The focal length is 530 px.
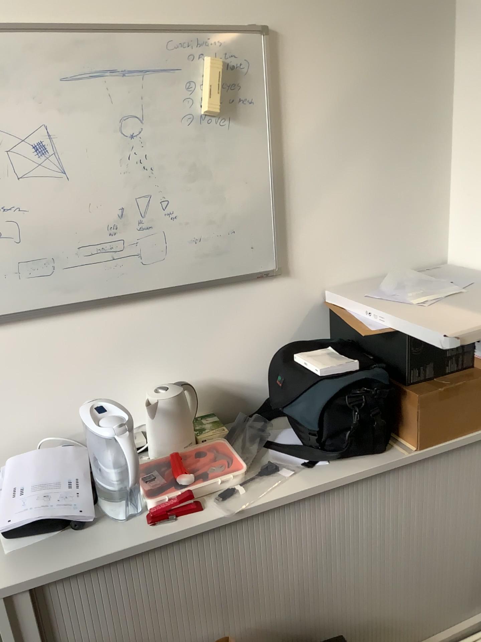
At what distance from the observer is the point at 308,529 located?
1.43 m

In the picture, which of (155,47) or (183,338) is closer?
(155,47)

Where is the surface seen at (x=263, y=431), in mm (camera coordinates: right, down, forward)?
(73, 363, 1646)

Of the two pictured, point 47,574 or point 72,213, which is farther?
point 72,213

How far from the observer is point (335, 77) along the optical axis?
161 centimetres

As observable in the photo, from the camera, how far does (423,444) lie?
4.96 feet

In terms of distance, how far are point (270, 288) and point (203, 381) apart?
364 millimetres

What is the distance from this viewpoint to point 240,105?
1503 millimetres

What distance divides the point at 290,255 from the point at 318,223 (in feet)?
0.46

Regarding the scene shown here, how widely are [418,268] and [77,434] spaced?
49.9 inches

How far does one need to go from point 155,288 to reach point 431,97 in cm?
111

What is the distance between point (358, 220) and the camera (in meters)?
1.77

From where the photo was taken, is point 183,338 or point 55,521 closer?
point 55,521

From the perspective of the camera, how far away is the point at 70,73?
131cm

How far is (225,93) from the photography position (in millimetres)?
1472

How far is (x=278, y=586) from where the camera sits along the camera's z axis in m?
1.44

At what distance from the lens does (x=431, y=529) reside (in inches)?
64.1

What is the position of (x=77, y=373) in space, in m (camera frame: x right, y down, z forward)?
(-0.46, 0.17, 1.51)

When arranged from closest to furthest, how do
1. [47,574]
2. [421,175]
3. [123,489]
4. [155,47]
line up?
[47,574]
[123,489]
[155,47]
[421,175]

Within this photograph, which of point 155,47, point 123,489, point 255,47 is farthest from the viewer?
point 255,47

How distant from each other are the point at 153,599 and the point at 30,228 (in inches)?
38.2

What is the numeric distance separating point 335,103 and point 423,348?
31.1 inches

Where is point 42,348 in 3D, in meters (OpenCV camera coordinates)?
(-0.54, 0.09, 1.46)
